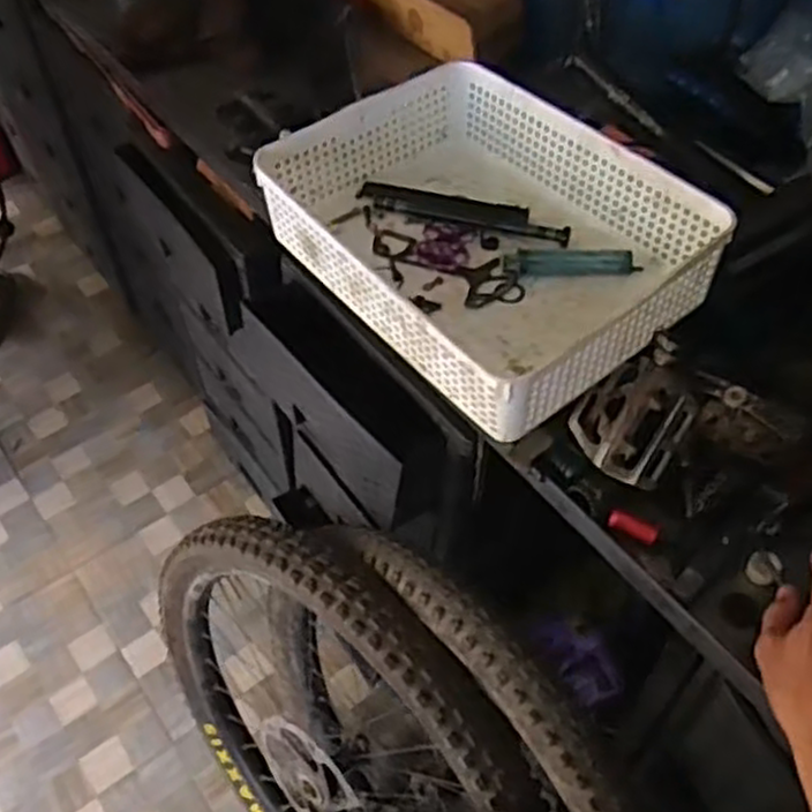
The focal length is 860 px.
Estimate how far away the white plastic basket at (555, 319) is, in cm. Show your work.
Endpoints: (351, 103), (629, 359)
Physical size ≈ 31.4 cm
Size in pixels = √((629 − 351)² + (359 − 103)²) = 378 px
Distance = focal length × physical size / size in pixels = 860 × 31.4 / 378 = 71.4 cm
